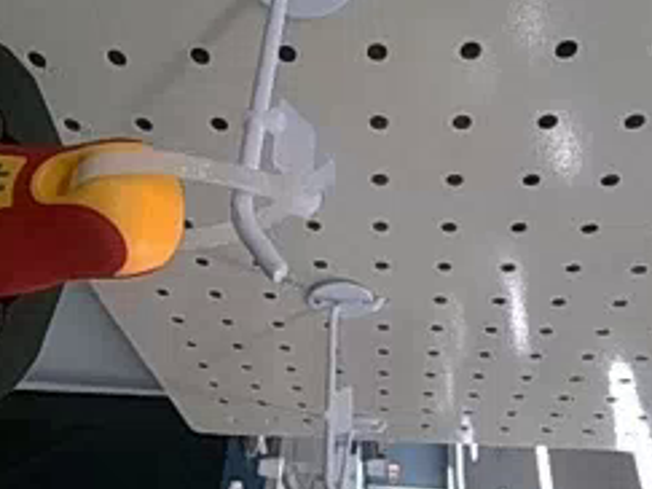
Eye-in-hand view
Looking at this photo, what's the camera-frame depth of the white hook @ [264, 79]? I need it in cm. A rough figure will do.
Depth: 13 cm.
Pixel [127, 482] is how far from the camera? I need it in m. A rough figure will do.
Roughly 1.54 m from the viewpoint.
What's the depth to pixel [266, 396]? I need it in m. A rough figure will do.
That's 0.41 m.
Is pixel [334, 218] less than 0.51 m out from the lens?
yes
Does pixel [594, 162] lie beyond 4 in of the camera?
yes
